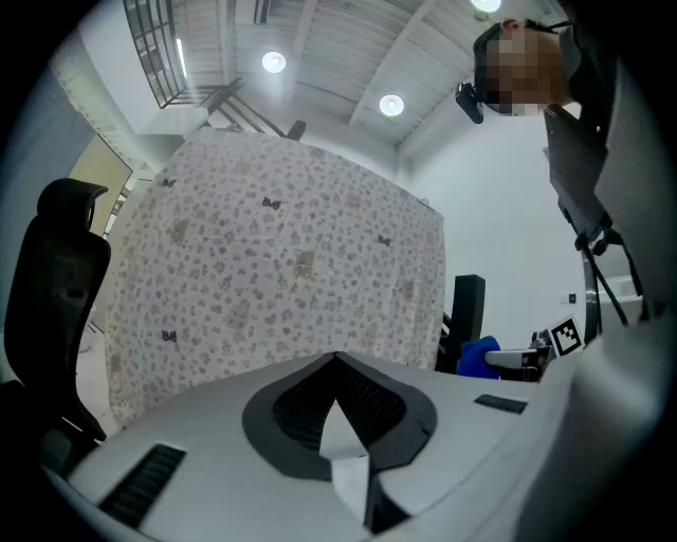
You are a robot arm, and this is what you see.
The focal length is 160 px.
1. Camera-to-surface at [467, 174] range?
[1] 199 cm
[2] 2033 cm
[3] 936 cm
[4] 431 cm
1
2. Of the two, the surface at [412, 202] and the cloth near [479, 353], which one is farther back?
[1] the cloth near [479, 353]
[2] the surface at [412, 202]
2
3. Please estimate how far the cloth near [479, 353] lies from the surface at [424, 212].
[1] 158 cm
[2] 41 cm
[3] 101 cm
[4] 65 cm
3
